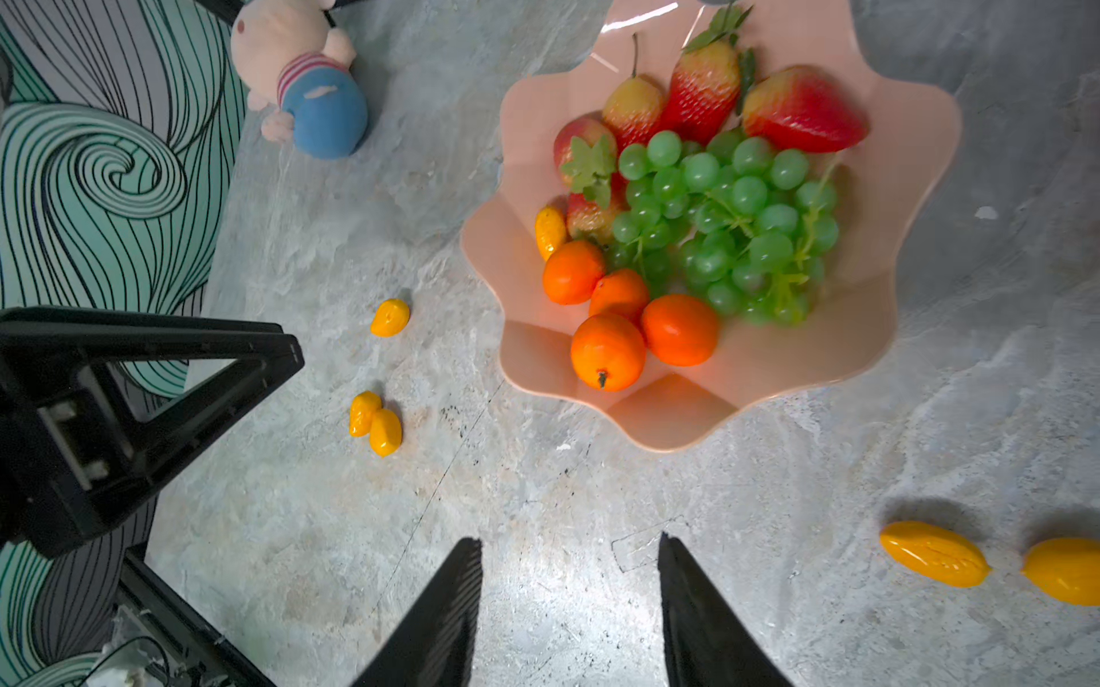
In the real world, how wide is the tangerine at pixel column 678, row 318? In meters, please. 0.039
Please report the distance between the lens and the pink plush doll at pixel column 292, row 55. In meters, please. 0.390
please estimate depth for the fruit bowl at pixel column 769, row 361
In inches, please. 7.7
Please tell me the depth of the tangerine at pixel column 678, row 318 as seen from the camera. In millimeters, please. 202
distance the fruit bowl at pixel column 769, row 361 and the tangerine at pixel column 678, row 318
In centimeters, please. 4.9
